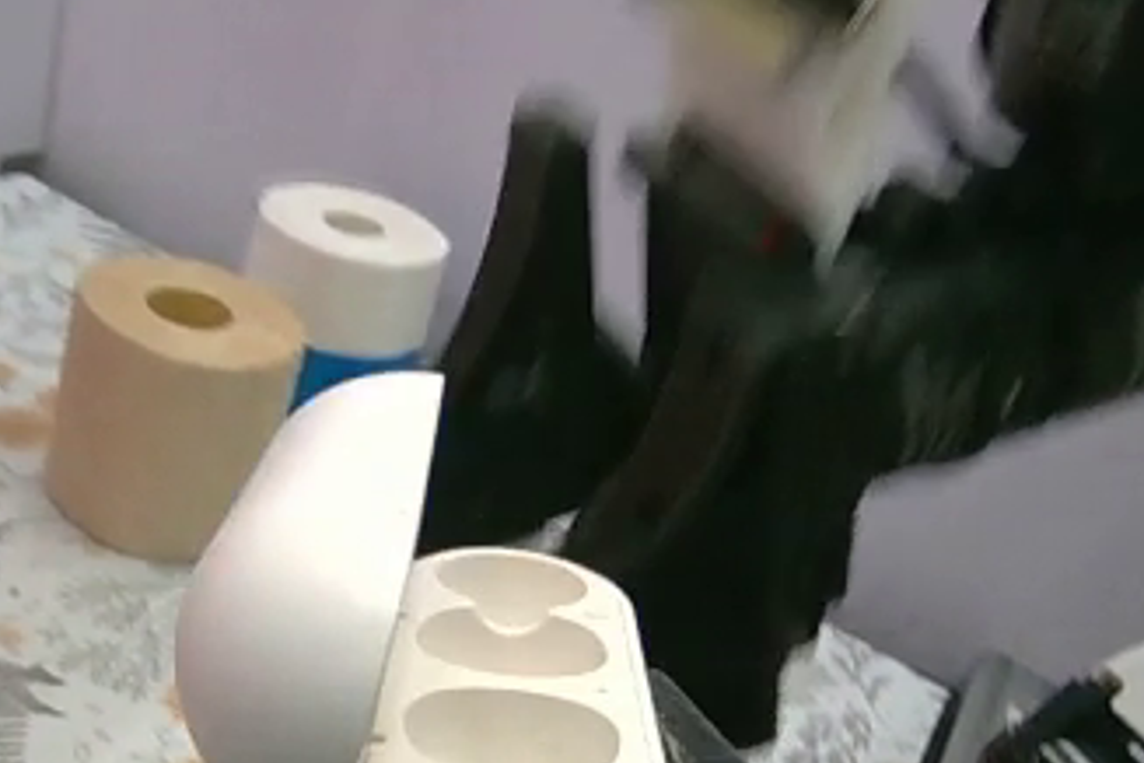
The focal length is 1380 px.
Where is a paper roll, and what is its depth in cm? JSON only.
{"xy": [183, 351], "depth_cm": 59.3}
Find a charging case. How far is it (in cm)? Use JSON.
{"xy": [435, 726], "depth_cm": 10.3}
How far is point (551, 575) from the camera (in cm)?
12.6
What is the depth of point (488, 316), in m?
0.285
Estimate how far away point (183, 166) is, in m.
0.949
